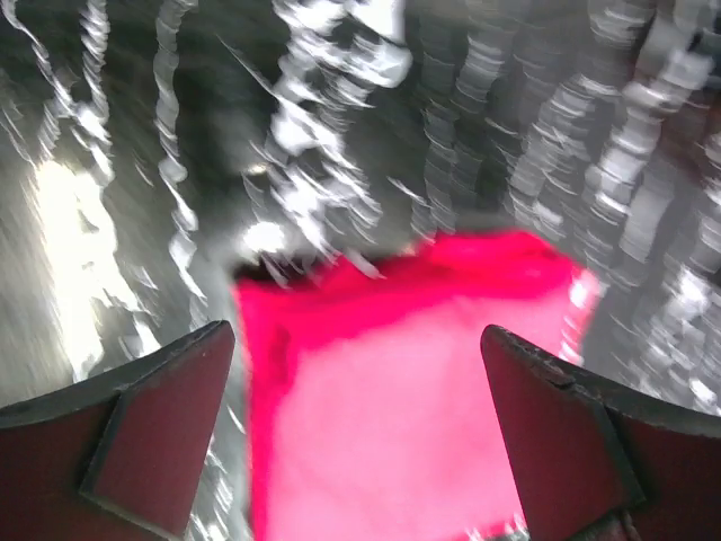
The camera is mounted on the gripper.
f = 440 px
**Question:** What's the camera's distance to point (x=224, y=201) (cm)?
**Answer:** 21.0

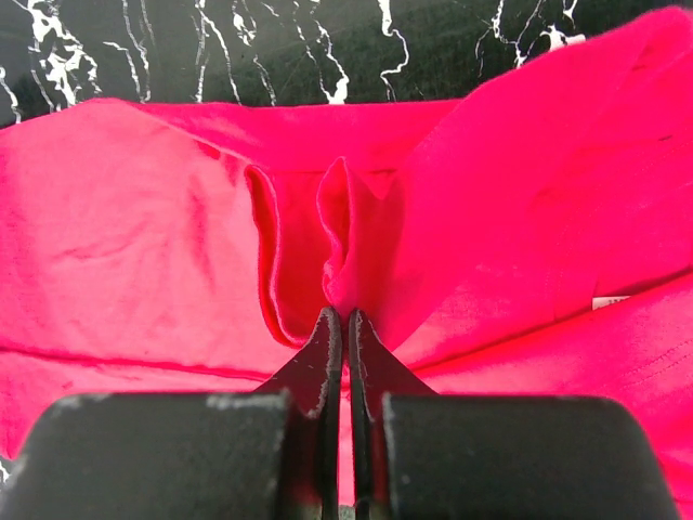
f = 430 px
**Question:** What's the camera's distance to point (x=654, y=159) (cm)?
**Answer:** 20.1

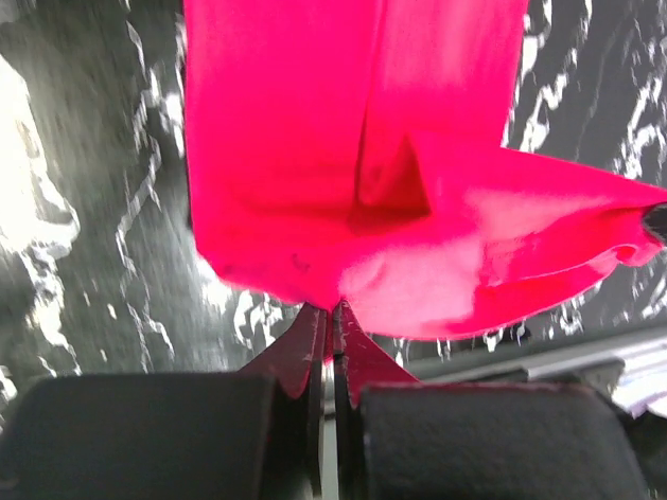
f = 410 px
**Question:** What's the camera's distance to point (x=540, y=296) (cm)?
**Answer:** 20.5

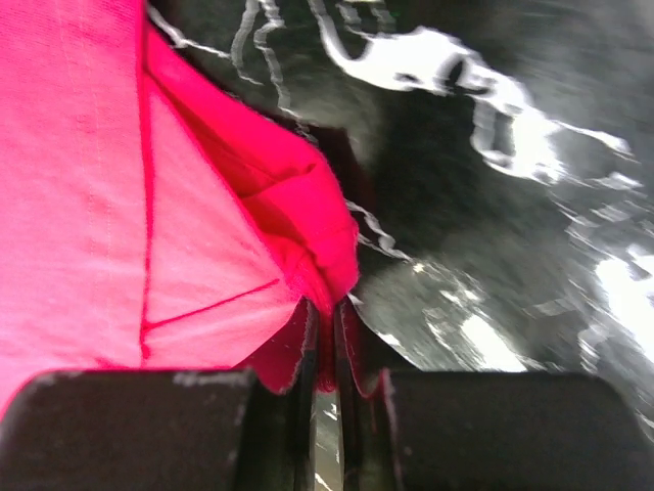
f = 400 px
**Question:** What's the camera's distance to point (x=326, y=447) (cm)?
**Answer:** 22.9

